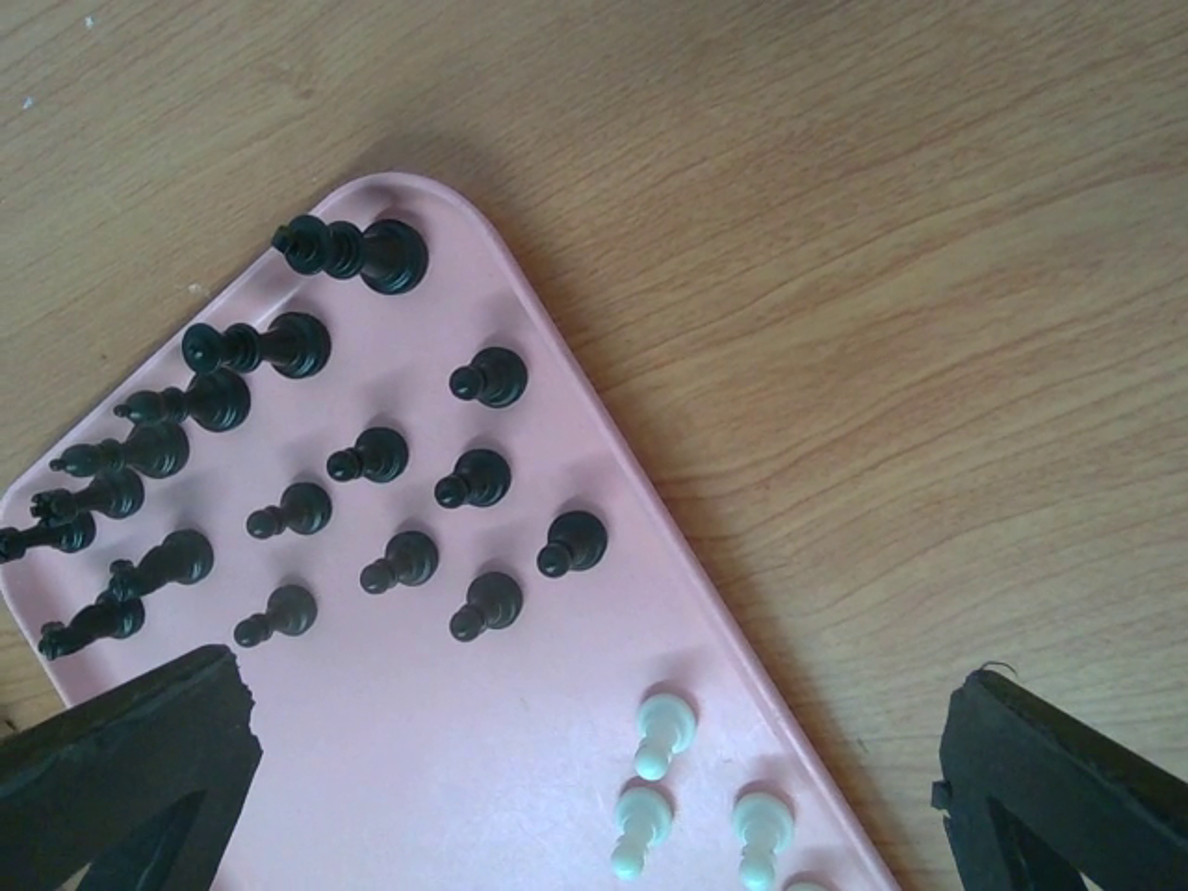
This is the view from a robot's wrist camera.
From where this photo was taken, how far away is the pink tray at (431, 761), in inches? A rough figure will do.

9

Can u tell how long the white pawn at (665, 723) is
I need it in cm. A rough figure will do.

2

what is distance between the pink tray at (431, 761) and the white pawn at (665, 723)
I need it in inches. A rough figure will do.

3

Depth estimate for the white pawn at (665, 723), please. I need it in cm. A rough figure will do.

19

